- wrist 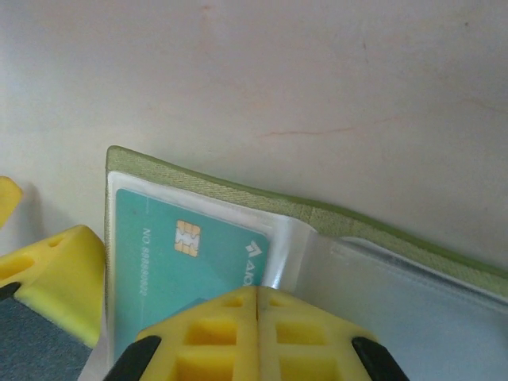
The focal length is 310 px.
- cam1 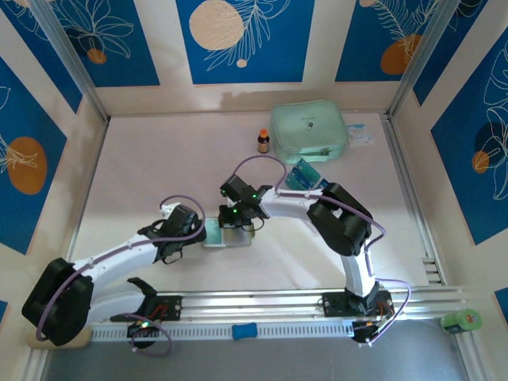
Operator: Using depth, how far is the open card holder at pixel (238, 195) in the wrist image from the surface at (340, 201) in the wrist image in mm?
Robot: approx. 29 millimeters
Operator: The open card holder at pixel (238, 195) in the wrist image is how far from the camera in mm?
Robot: approx. 89 millimeters
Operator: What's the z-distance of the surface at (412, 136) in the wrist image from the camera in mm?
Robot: approx. 74 millimeters
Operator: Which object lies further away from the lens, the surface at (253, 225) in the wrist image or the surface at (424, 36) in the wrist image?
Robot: the surface at (253, 225) in the wrist image
